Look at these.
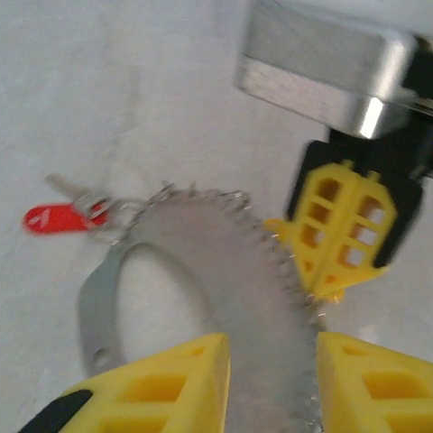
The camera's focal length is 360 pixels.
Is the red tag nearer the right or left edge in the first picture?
Left
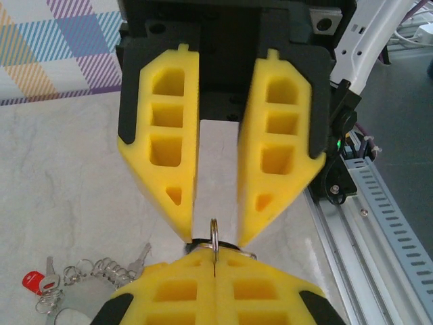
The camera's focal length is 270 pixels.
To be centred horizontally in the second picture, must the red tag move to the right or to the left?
Right
